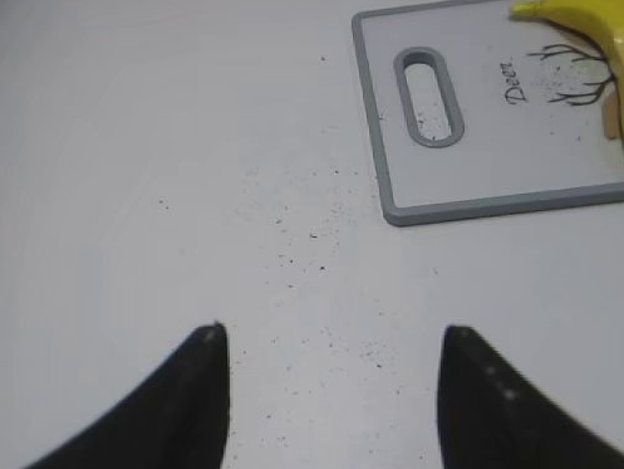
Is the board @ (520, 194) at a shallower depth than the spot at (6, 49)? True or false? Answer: True
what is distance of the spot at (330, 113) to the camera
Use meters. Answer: Measured from the camera, the spot at (330, 113) is 0.468 meters away.
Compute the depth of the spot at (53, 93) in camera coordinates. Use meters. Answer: Relative to the camera, the spot at (53, 93) sits at a depth of 0.515 meters.
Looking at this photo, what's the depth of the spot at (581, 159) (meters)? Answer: The estimated depth of the spot at (581, 159) from the camera is 0.408 meters.
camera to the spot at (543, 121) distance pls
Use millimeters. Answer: The z-distance from the camera to the spot at (543, 121) is 432 millimeters.
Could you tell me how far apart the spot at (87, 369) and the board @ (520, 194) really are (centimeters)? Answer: The board @ (520, 194) lies at a distance from the spot at (87, 369) of about 28.7 centimeters.
